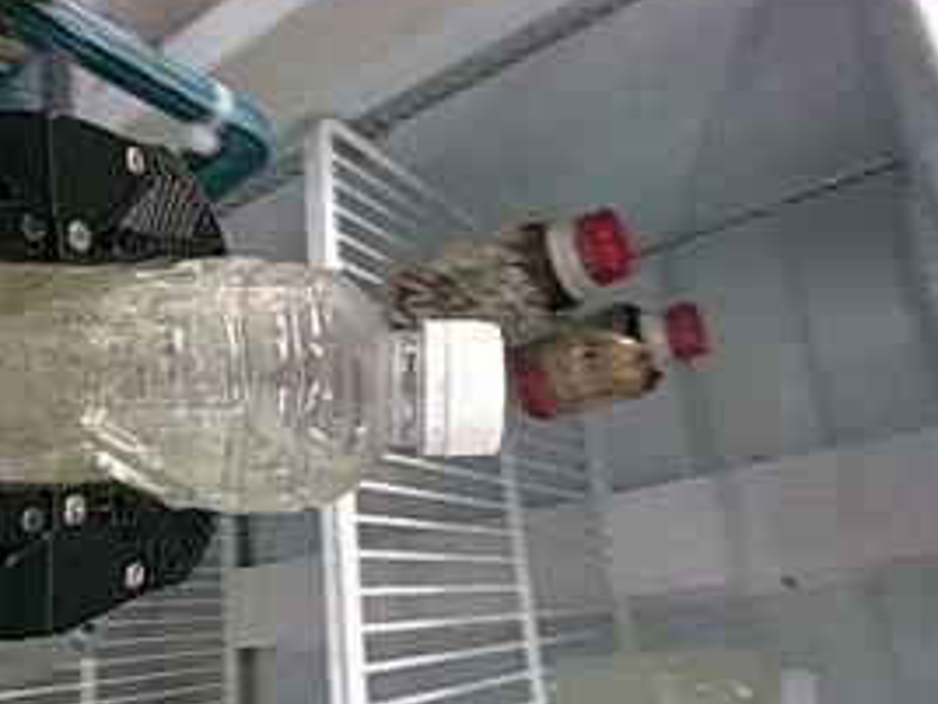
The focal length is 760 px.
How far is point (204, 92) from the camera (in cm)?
23.9
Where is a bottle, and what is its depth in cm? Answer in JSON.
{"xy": [215, 380], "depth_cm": 14.3}
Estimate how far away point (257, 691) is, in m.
0.84
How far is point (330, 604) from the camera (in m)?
0.34
